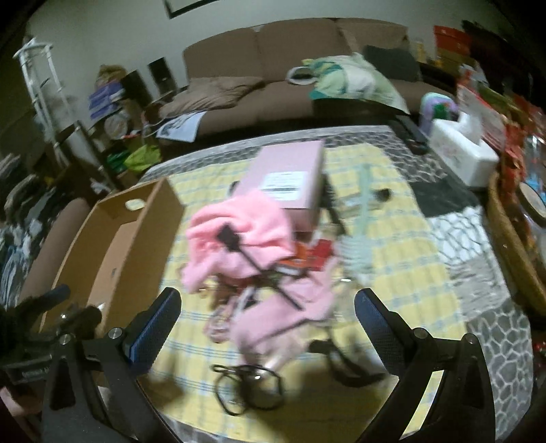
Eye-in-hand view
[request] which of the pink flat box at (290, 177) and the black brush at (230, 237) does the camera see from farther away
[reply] the pink flat box
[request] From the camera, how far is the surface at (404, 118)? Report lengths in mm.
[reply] about 465 mm
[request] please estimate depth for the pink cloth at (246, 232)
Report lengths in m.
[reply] about 0.238 m
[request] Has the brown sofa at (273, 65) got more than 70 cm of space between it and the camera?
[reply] yes
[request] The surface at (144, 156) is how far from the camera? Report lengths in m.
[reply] about 1.167 m
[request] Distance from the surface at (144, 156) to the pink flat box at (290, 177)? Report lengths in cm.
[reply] about 129.2 cm
